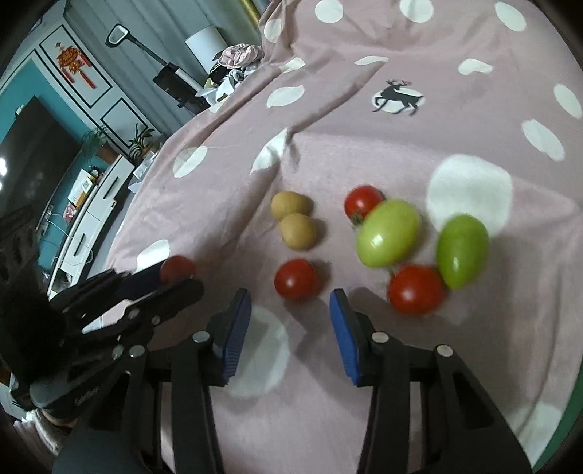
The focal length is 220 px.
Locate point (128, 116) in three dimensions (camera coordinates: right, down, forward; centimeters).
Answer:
(-169.1, -125.4, 157.2)

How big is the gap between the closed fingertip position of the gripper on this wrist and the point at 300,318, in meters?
0.021

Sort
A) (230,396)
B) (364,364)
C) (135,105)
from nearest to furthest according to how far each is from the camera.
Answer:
1. (364,364)
2. (230,396)
3. (135,105)

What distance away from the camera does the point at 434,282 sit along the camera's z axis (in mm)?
100

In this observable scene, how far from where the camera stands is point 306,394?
0.372 ft

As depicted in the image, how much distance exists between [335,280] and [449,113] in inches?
8.74

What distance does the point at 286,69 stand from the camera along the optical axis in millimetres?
392

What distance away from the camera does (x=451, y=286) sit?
0.325ft

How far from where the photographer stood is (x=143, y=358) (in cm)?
5.8

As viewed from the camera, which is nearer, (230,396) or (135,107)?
(230,396)

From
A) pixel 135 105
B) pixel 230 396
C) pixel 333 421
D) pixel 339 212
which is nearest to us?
pixel 333 421

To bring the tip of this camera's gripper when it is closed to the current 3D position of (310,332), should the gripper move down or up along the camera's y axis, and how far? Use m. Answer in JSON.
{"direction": "down", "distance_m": 0.024}

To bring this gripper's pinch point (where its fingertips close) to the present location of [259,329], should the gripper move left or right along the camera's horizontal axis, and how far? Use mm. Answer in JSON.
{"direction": "left", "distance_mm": 25}

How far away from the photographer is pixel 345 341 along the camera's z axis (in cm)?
8.3

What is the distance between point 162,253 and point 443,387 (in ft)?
0.915

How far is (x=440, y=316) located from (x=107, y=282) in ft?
0.758

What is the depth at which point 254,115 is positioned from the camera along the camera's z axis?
320 millimetres

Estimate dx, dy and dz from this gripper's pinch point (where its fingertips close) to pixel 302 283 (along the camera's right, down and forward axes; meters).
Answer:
(0.005, -0.009, 0.004)

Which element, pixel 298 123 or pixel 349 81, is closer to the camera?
pixel 298 123

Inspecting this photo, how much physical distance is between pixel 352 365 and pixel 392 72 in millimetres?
385

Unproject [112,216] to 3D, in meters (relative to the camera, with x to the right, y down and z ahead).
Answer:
(-1.604, -0.190, 1.503)

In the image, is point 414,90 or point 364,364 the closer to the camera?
point 364,364

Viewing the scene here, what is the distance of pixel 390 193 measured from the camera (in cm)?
15.7

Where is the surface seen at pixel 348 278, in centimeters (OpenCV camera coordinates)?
(3.6, 2.6, 14.4)

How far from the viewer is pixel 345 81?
274mm

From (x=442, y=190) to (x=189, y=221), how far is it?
25.6cm

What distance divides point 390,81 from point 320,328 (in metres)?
0.331
